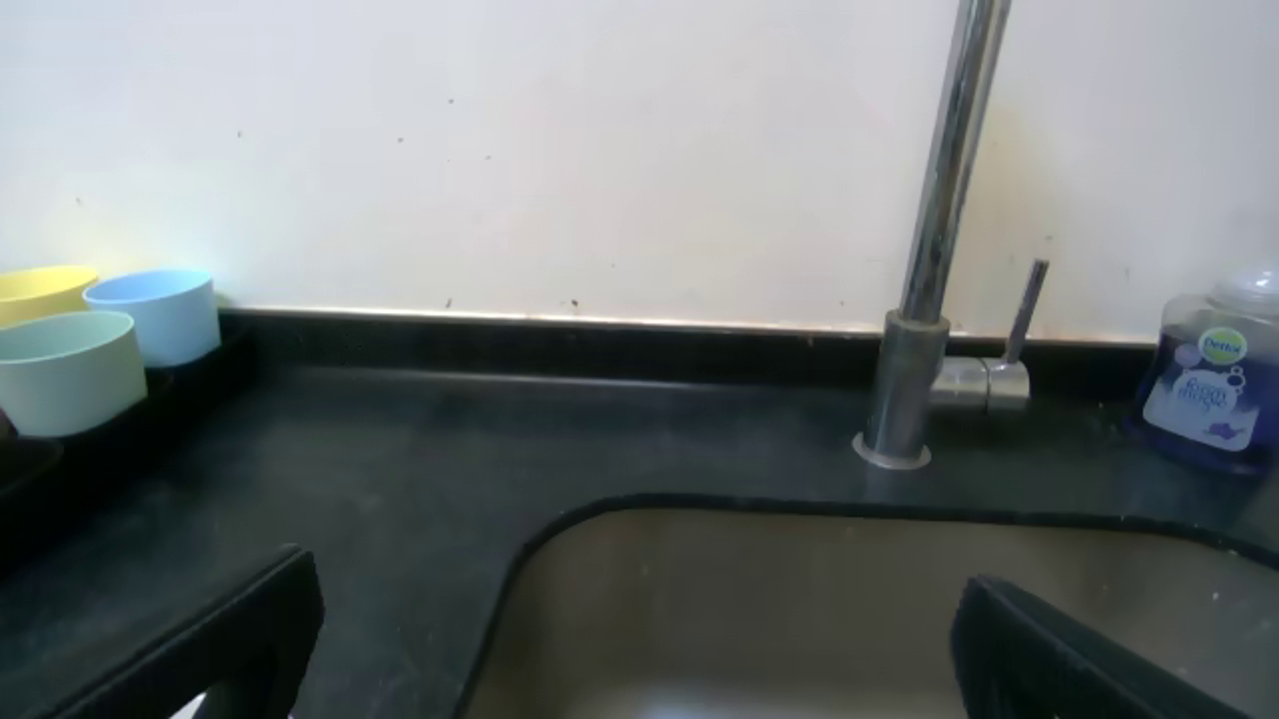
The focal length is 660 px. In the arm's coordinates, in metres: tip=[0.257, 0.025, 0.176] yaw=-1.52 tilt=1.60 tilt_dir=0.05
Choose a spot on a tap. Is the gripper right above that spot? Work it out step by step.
Tap: pixel (940, 200)
Spot straight below the gripper: below the picture
Offset right in the picture ≈ 0.168 m
Offset up in the picture ≈ 0.312 m
Picture right, in the arm's axes = (cos(yaw), sin(yaw)) = (cos(-1.52), sin(-1.52)) = (0.051, -0.999)
Picture up, in the arm's axes = (-sin(yaw), cos(yaw)) = (0.999, 0.051)
Move = offset right · picture right + offset up · picture up = 0.168 · (0.051, -0.999) + 0.312 · (0.999, 0.051) = (0.320, -0.152) m
Target = tip + move = (0.257, 0.025) + (0.320, -0.152) = (0.577, -0.127) m
Distance to move = √(0.320² + (-0.152)²) = 0.354 m
Lined up (within 0.02 m)? 0.354 ≥ 0.02, so no
